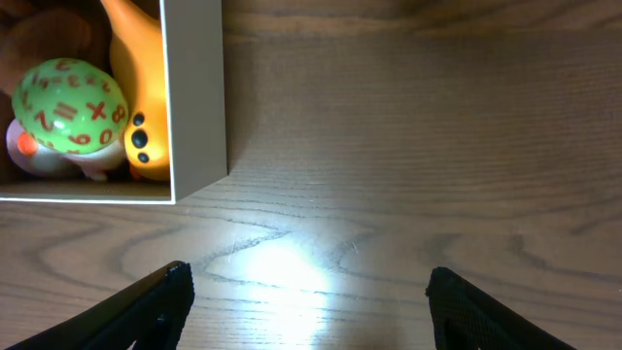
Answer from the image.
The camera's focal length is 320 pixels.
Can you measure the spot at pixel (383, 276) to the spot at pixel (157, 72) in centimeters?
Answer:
27.0 centimetres
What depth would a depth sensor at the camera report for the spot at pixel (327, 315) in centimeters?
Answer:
32.4 centimetres
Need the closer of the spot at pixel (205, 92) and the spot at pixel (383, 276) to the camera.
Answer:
the spot at pixel (205, 92)
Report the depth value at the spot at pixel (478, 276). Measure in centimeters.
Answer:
30.3 centimetres
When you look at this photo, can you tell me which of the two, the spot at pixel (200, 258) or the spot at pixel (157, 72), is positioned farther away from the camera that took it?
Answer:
the spot at pixel (200, 258)
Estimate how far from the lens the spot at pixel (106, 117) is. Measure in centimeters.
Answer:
21.2 centimetres
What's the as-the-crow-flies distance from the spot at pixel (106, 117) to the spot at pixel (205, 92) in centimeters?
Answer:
7.2 centimetres
